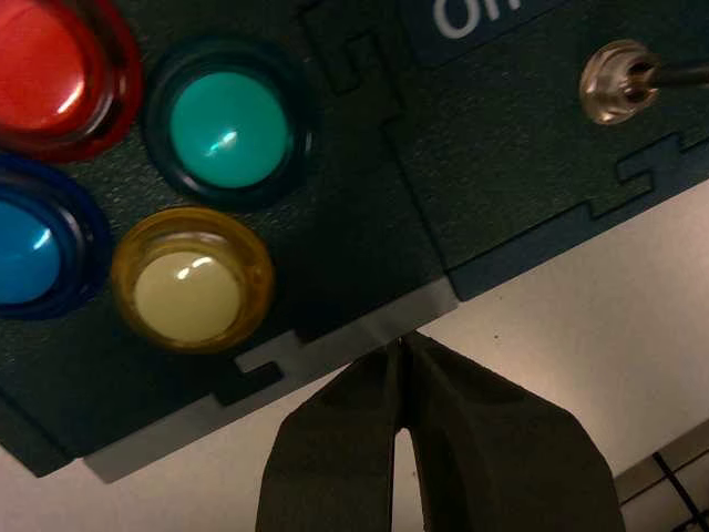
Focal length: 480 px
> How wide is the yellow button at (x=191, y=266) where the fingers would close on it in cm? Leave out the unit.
3.3
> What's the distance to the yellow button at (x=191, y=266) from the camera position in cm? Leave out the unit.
9.5
